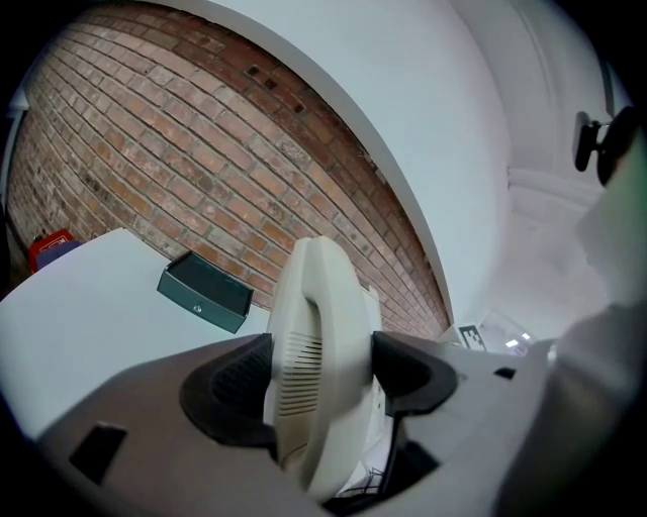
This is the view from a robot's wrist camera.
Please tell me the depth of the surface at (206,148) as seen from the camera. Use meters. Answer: 0.310 m.
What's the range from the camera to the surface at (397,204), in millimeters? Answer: 612 mm.
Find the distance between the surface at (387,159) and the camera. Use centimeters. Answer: 39.7 cm.
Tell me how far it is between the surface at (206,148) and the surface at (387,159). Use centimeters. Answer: 52.9 cm.
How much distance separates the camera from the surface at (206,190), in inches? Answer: 14.0 in.
